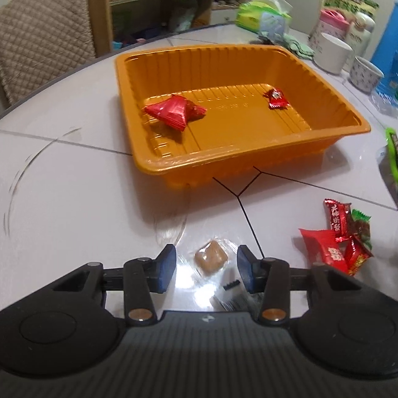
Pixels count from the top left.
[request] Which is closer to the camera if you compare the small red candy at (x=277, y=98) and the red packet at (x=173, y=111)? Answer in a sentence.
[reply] The red packet is closer.
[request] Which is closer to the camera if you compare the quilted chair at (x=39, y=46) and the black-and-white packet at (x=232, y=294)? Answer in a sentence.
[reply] The black-and-white packet is closer.
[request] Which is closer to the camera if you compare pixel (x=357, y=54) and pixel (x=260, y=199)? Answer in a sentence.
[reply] Pixel (x=260, y=199) is closer.
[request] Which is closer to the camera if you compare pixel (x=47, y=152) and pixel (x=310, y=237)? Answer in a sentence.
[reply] Pixel (x=310, y=237) is closer.
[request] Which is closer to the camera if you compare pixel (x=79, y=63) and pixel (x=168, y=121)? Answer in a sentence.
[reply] Pixel (x=168, y=121) is closer.
